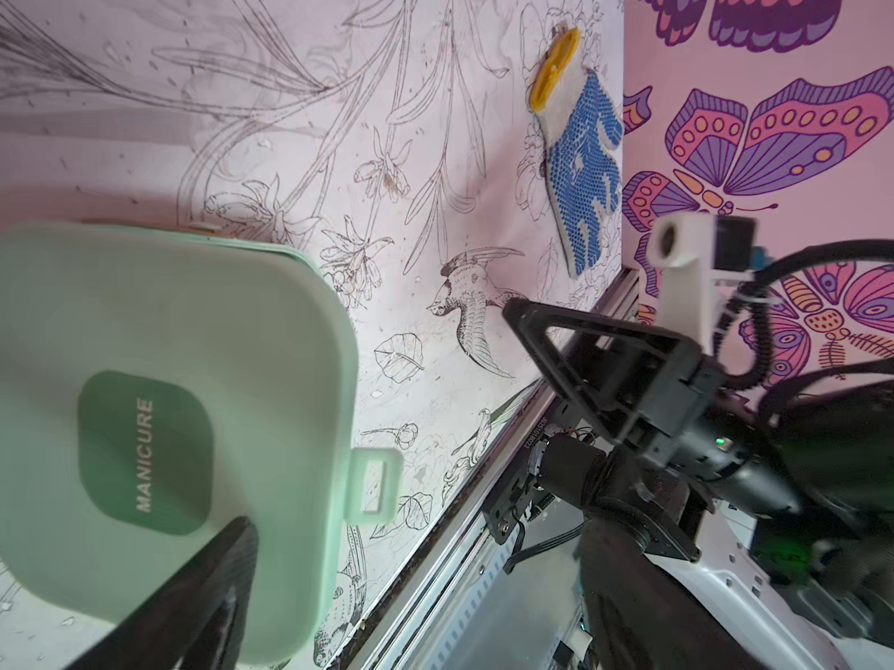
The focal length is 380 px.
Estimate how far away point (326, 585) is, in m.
0.10
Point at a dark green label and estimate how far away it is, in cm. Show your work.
Pixel: (143, 420)
Opposite edges: (143, 526), (146, 378)
Size in the image = √((146 − 143)² + (526 − 378)²) = 148 px
True size ≈ 4.0 cm
Depth = focal length × true size / size in the image = 380 × 4.0 / 148 = 10.3 cm
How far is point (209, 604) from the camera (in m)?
0.07
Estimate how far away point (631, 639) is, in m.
0.08
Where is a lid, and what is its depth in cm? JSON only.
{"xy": [169, 350], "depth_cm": 9.8}
